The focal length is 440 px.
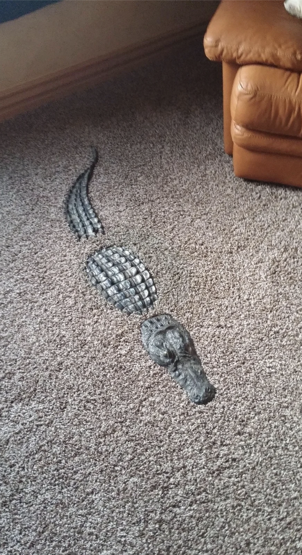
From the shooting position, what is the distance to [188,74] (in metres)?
2.52

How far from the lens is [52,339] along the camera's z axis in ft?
4.94

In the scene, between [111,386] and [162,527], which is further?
[111,386]

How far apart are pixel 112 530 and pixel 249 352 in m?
0.65

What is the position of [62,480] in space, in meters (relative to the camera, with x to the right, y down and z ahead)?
(-0.24, 0.55, 1.20)

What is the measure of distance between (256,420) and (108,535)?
50 cm

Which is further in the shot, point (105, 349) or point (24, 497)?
point (105, 349)

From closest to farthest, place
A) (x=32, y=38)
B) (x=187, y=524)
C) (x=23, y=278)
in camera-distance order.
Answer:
(x=187, y=524) < (x=23, y=278) < (x=32, y=38)

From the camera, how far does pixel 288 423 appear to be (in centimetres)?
126

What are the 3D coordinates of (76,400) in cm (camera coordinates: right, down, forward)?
(-23, 38, 135)

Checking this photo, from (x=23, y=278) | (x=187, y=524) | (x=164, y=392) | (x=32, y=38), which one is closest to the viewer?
(x=187, y=524)

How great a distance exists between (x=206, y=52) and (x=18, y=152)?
1.03 m

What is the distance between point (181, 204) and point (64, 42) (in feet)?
4.00

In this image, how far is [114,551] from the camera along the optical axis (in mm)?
1087

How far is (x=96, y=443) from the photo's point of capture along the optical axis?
4.15 feet

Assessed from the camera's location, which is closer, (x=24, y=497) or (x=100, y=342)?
(x=24, y=497)

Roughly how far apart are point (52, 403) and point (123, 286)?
0.45 meters

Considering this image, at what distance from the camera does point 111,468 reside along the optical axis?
1217 mm

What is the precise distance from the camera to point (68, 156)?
2123mm

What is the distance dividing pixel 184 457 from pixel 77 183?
1263 mm

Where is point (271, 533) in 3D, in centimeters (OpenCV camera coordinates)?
(30, 63, 108)

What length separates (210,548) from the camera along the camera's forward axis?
1.07 meters

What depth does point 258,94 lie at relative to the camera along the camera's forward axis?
5.12ft
